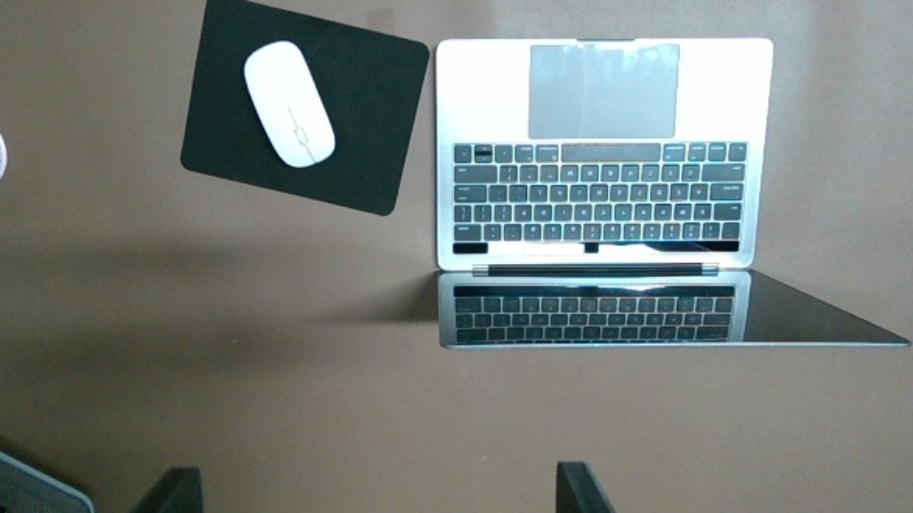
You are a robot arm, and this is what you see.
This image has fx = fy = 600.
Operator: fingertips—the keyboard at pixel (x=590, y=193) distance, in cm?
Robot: 44.5
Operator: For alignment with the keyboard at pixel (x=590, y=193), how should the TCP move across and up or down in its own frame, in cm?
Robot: right by 16.7, then up by 8.0
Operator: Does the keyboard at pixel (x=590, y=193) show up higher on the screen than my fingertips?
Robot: yes
